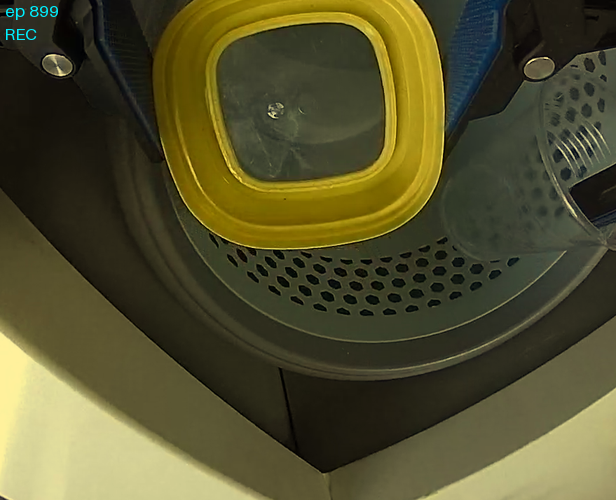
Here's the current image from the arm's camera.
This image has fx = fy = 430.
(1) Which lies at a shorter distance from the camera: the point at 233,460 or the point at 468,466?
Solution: point at 233,460
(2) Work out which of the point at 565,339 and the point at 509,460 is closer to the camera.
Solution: point at 509,460
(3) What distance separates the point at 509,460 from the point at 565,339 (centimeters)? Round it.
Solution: 8
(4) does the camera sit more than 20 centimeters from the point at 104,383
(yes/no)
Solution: no
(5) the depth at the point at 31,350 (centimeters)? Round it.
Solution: 8
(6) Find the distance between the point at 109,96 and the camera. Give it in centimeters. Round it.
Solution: 8
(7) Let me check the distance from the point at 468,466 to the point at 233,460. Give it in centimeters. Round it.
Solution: 12
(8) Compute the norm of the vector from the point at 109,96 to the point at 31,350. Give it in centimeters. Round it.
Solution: 6
